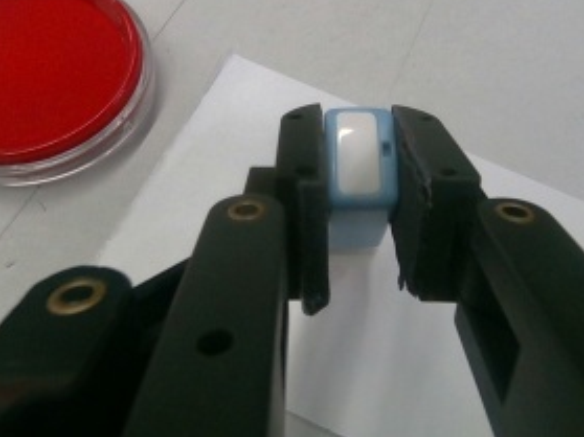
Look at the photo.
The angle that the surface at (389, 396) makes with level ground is 0°.
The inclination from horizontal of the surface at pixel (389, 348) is 0°.
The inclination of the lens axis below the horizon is 71°.
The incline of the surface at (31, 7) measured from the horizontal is 1°.
